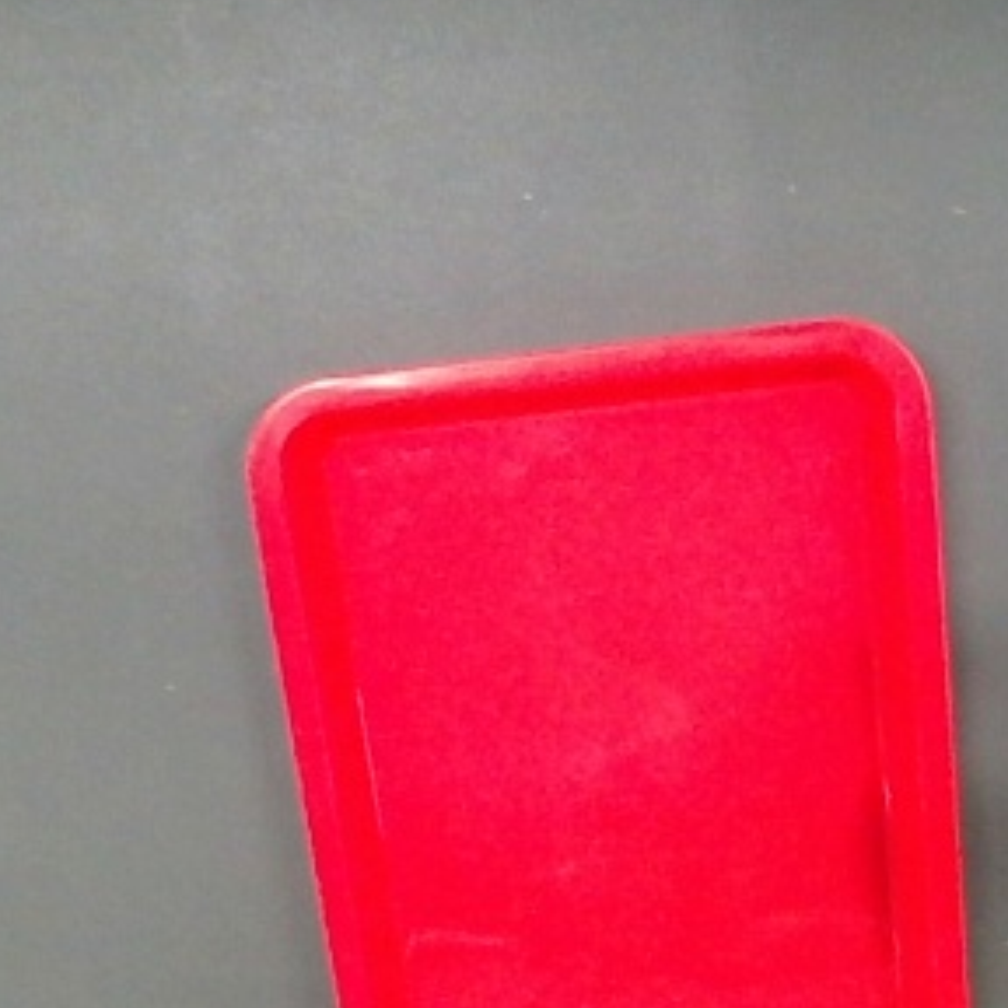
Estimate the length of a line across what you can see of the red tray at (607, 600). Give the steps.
Physical size ~ 26.8 cm
Edge pixels: (303, 779), (946, 704)
Size in the image = sqrt((946 - 303)**2 + (779 - 704)**2) = 647 px
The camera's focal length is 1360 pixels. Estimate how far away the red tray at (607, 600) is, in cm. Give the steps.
Distance = focal length * physical size / size in the image = 1360 * 26.8 / 647 = 56.3 cm
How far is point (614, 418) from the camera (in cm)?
54.9
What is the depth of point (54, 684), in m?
0.583
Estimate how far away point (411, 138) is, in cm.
53.0
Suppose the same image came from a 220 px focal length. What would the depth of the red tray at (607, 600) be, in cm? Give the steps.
Distance = focal length * physical size / size in the image = 220 * 26.8 / 647 = 9.1 cm
